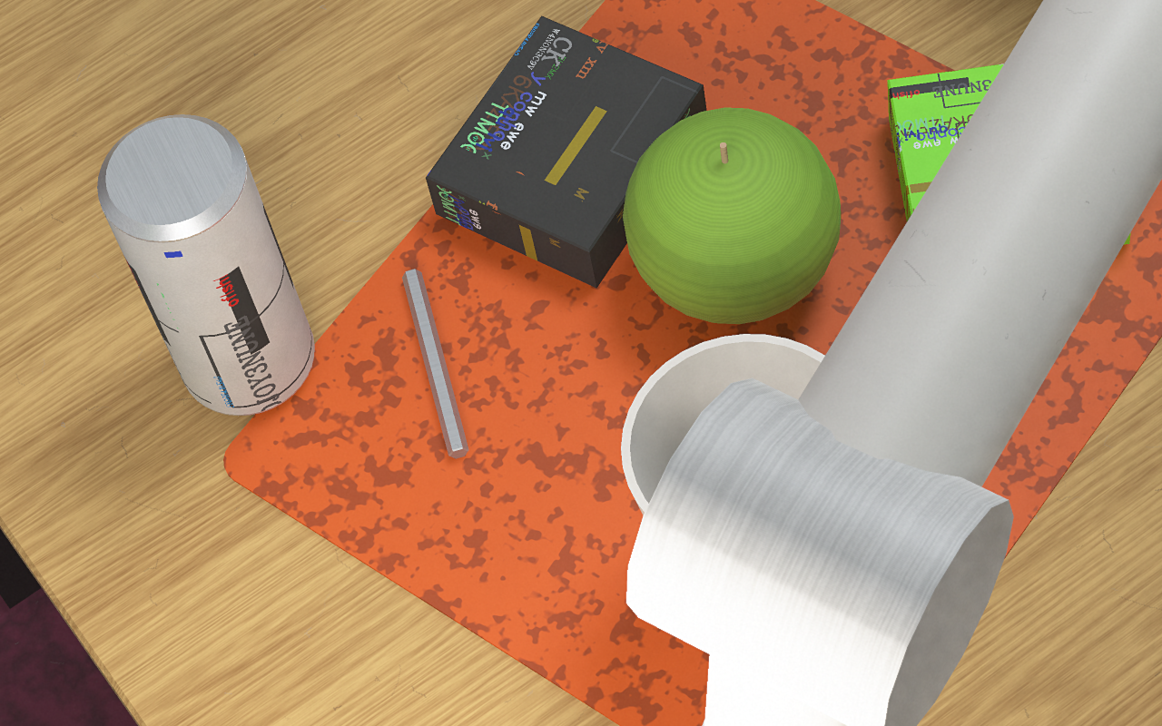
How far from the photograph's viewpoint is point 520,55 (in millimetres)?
1150

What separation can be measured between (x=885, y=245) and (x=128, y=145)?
0.296 m

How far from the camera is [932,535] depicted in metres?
0.592

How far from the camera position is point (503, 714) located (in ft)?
3.419

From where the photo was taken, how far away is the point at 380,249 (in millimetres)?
1147

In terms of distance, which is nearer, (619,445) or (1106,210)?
(1106,210)

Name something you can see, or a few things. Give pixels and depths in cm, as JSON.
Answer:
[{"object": "can", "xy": [207, 262], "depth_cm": 101.7}]

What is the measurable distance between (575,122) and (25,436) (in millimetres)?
246

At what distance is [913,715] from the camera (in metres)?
0.620

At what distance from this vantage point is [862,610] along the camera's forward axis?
590 millimetres

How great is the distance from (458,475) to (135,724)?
0.812 meters

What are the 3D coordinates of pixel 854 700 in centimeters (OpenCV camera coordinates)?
(5.6, 7.0, 59.8)

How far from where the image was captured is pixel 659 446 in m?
1.002

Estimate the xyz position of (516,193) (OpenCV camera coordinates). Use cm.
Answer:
(-2.5, -6.5, 111.8)

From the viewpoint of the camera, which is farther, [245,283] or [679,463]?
[245,283]

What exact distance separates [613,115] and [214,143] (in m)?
0.184

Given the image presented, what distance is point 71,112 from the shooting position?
1198mm

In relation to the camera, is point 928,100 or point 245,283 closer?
point 245,283
